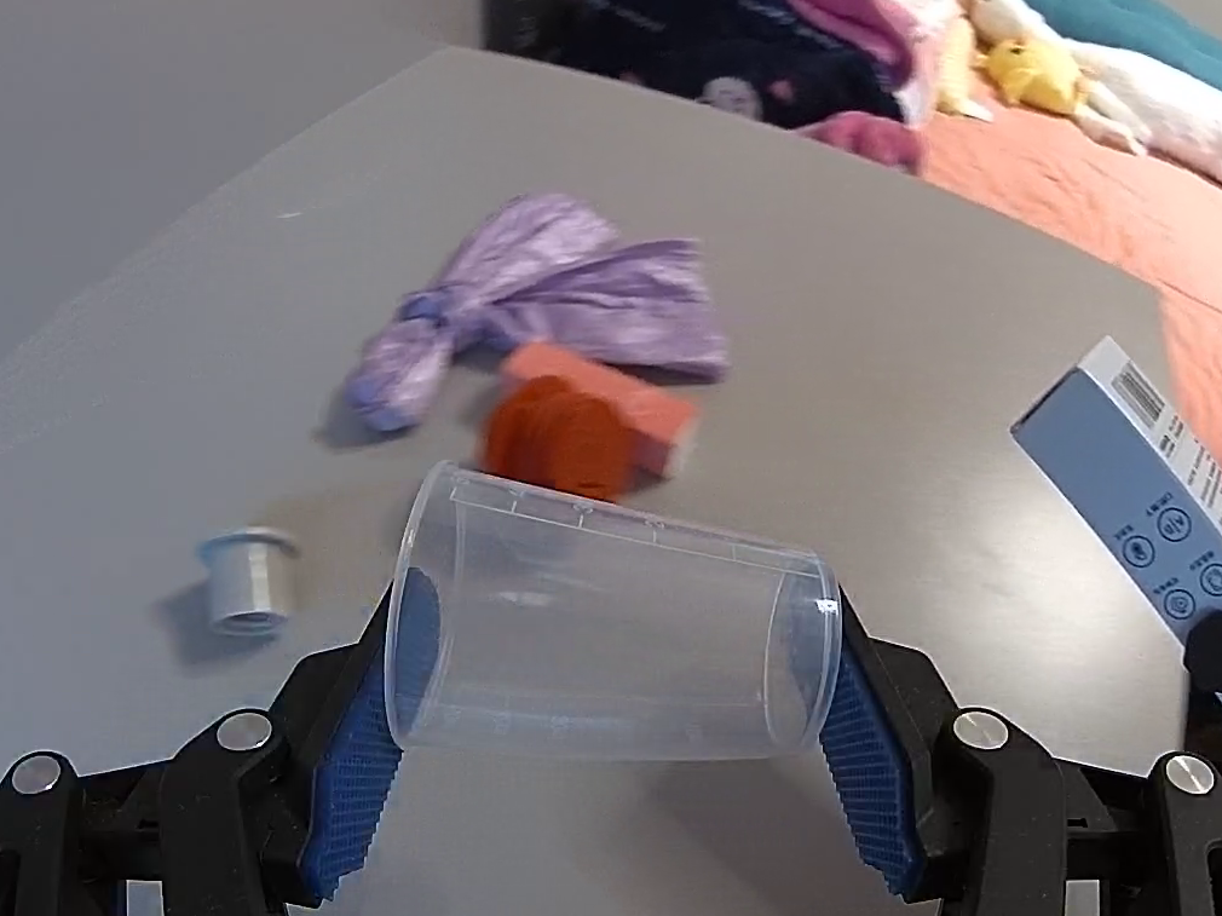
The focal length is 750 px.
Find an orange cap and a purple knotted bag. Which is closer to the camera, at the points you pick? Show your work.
Orange cap: at (552, 435), depth ≈ 20.7 cm
Purple knotted bag: at (540, 314), depth ≈ 28.4 cm
Compare the depths: 20.7 < 28.4
Closer to the camera: orange cap
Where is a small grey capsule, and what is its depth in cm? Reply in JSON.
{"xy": [246, 580], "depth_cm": 19.9}
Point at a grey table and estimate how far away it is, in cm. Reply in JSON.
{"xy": [917, 326], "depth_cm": 31.4}
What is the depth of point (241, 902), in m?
0.050
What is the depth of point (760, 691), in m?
0.093
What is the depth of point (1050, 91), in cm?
116.1
